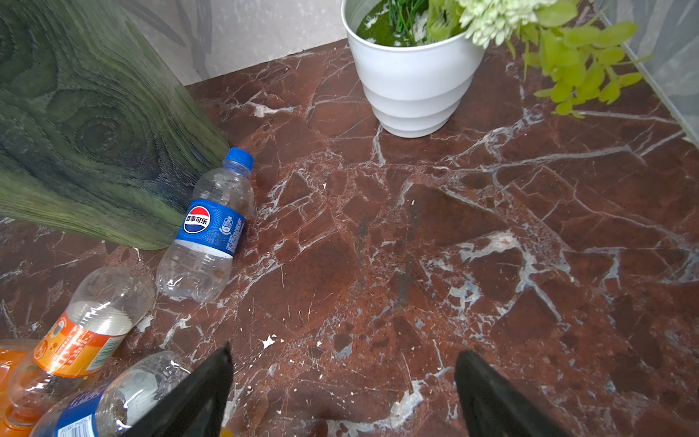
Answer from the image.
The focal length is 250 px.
1. What are the coordinates, in mm, of the blue label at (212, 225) in a camera-centered frame with axes x right, y up, z backward?
(-126, -5, -243)
2. Assuming camera axes x right, y up, z backward, what's the position vector of the orange-label bottle with respect to the gripper fingertips, in mm?
(-248, -64, -135)
